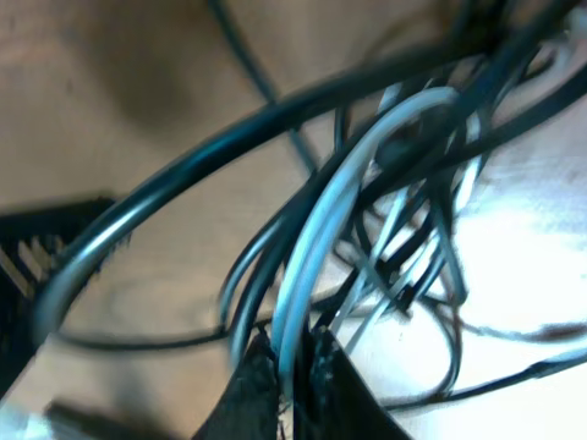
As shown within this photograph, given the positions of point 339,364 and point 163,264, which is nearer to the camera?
point 339,364

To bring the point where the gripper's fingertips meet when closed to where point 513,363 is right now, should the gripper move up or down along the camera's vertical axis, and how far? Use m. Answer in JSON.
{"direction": "down", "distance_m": 0.036}

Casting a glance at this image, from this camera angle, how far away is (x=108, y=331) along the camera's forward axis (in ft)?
1.279

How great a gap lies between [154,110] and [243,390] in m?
0.221

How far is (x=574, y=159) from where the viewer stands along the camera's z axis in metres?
0.153

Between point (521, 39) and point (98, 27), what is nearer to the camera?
point (521, 39)

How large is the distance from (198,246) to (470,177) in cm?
18.0

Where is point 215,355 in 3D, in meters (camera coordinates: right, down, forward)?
(-0.062, 0.108, 0.316)

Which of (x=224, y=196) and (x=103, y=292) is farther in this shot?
(x=103, y=292)

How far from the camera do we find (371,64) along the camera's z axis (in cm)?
17.5

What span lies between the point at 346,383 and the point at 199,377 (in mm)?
307

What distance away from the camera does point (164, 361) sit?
35.9cm

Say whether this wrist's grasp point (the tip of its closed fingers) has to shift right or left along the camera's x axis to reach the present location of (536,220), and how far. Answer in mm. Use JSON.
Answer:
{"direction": "right", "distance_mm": 104}

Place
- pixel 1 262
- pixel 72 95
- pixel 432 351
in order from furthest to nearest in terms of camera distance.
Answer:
pixel 72 95 > pixel 432 351 > pixel 1 262

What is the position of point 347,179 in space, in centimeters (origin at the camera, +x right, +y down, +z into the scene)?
(1.2, -0.9, 9.0)

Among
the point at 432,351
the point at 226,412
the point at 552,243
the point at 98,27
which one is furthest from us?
the point at 98,27

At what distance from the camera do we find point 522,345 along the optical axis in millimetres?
192

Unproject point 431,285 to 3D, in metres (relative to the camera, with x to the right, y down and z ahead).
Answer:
(0.068, 0.032, 0.198)

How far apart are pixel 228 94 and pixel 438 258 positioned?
0.138 m

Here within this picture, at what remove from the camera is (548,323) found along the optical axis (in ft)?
0.596

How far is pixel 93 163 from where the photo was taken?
29.8cm

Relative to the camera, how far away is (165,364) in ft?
1.179

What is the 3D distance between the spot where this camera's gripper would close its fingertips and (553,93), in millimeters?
133

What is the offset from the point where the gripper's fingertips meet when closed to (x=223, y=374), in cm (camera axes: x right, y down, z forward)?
(-5.4, 9.1, 22.6)

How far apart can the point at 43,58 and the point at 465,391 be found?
352 mm

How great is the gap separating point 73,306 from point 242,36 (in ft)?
1.120

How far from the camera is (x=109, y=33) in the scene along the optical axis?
0.241 meters
